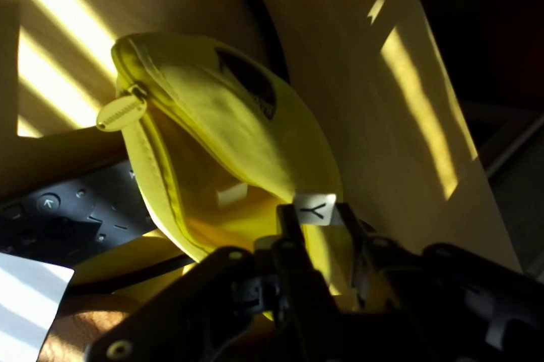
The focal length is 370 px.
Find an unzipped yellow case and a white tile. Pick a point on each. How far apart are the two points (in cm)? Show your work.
Unzipped yellow case: pixel (246, 136), depth ≈ 16.1 cm
White tile: pixel (315, 209), depth ≈ 16.4 cm
Gap across the image ≈ 4.4 cm
Depth gap = 16.4 - 16.1 = 0.3 cm
Straight-line distance = √(gap across the image² + depth gap²) = √(4.4² + 0.3²) = 4.4 cm
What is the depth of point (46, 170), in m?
0.18
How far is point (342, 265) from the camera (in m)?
0.15
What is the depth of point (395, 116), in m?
0.27
